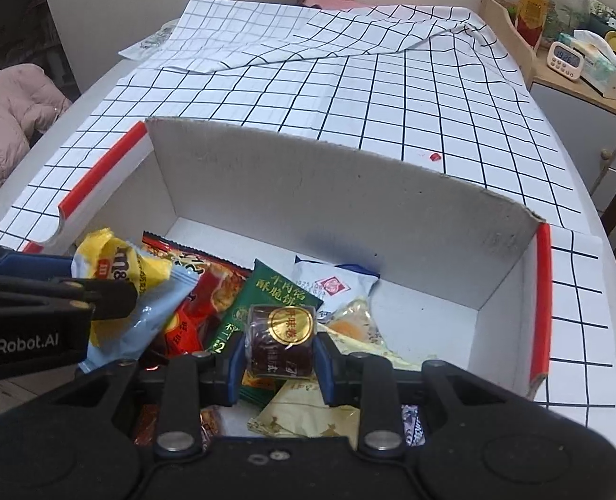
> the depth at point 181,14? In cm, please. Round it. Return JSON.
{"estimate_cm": 77}
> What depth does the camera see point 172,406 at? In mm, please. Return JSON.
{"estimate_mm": 66}
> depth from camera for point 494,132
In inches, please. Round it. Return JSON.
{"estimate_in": 16}
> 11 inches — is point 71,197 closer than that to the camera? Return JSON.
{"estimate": true}
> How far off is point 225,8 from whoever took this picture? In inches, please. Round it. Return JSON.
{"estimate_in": 24}
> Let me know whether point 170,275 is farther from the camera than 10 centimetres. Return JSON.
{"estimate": true}
